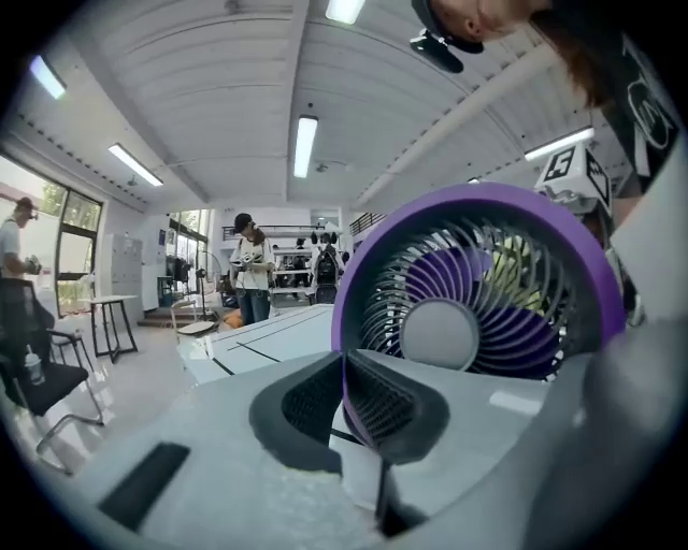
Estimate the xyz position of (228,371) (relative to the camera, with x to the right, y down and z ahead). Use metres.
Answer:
(-0.187, 0.163, 0.205)

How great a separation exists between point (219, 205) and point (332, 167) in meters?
2.811

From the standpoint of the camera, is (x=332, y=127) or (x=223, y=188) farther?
(x=223, y=188)

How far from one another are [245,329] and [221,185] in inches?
149.61

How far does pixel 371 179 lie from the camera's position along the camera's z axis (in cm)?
322.9

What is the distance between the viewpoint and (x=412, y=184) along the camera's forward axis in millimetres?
3354

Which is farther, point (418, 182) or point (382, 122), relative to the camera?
point (418, 182)

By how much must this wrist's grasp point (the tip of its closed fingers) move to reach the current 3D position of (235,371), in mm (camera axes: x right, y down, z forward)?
(-182, 109, 98)

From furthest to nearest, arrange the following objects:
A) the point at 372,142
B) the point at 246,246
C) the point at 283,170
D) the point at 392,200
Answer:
1. the point at 392,200
2. the point at 283,170
3. the point at 372,142
4. the point at 246,246

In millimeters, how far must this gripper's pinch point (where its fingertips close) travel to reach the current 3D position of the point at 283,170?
3199

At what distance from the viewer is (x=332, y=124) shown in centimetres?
173.6

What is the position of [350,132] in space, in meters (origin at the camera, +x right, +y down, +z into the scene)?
(0.101, -1.988, 1.911)

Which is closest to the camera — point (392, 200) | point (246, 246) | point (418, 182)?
point (246, 246)

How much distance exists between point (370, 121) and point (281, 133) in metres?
1.209

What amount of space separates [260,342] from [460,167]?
4.028 metres

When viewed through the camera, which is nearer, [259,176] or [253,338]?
[253,338]

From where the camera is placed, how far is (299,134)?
150.9 centimetres

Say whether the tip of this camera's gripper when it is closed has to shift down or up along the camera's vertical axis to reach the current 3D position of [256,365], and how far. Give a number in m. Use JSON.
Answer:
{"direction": "down", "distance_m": 0.108}

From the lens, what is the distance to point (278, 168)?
2553 millimetres

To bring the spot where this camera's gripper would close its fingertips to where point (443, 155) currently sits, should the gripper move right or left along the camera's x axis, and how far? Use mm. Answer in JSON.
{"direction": "right", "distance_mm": 1761}

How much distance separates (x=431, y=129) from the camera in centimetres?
171.3

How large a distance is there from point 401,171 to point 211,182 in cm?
378.5

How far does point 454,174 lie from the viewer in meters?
2.796

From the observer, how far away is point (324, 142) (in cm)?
208.0

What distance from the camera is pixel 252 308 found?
5.115 ft

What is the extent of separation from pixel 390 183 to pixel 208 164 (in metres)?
3.655

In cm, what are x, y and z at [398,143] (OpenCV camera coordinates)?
(86.3, -203.1, 211.6)
